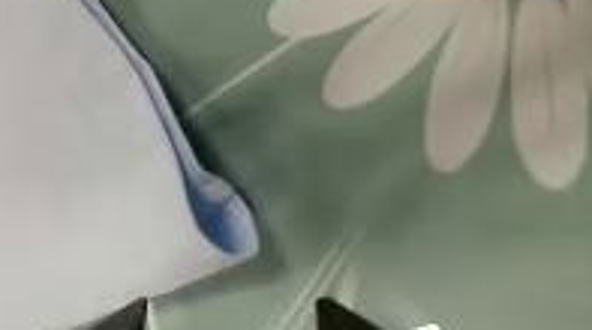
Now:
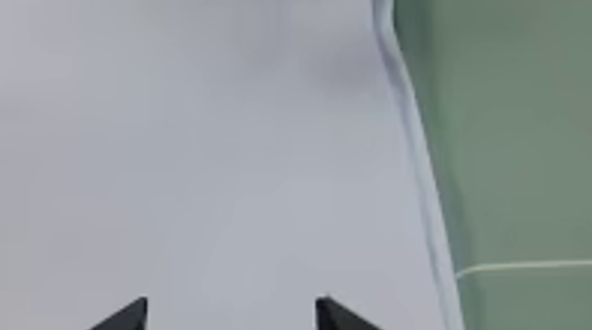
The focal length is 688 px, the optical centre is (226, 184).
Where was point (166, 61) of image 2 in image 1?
out of view
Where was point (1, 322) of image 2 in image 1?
out of view
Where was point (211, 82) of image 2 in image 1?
out of view
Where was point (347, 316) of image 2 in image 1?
on the gripper
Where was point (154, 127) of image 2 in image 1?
out of view
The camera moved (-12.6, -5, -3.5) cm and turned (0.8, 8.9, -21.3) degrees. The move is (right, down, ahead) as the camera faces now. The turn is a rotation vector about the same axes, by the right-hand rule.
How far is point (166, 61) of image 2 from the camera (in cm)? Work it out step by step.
Same point in image 1: out of view, so can't triangulate
Estimated depth ~ 27.9 cm
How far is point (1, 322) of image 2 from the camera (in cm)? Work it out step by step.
Same point in image 1: out of view, so can't triangulate
Estimated depth ~ 38.7 cm
